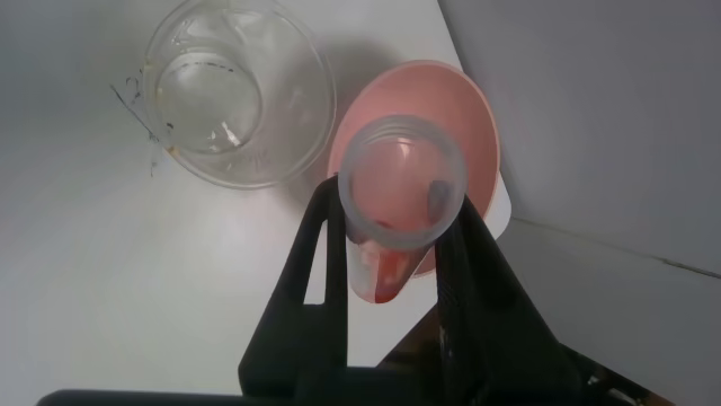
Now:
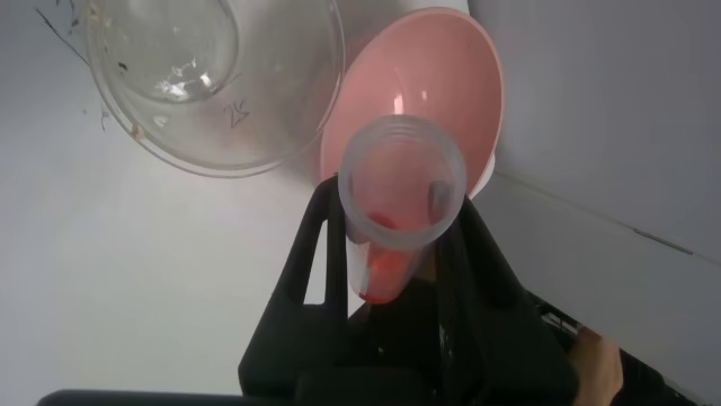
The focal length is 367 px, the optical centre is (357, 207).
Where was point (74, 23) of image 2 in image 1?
[137, 95]
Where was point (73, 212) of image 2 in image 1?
[123, 247]
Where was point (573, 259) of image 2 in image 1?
[611, 303]
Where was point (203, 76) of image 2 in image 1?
[233, 131]
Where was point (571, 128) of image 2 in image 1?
[574, 161]
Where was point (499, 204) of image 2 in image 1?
[525, 251]
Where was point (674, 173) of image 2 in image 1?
[681, 192]
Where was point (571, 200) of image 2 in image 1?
[592, 235]
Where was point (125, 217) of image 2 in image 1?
[164, 253]
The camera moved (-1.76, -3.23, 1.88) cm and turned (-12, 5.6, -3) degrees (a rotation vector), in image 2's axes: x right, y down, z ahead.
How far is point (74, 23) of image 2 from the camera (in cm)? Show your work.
In image 1: (137, 95)
Lens distortion: small
Corrected for the turn = (137, 95) rotated by (12, -5.6, 3) degrees = (68, -23)
Parallax in y = -23 - 23 = -46 px
Pixels from centre = -23 - 207 = -230 px
Depth = (focal length * move down - pixels from centre * move ahead) / parallax = (367 * (-3.23) - (-230) * 1.88) / (-46) = (-1185.41 - (-432.4)) / (-46) = -753.01 / (-46) = 16.4 cm
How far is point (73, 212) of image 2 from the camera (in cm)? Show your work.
In image 1: (123, 247)
Lens distortion: small
Corrected for the turn = (123, 247) rotated by (12, -5.6, 3) degrees = (68, 156)
Parallax in y = 156 - 212 = -56 px
Pixels from centre = 156 - 207 = -51 px
Depth = (focal length * move down - pixels from centre * move ahead) / parallax = (367 * (-3.23) - (-51) * 1.88) / (-56) = (-1185.41 - (-95.88)) / (-56) = -1089.53 / (-56) = 19.5 cm
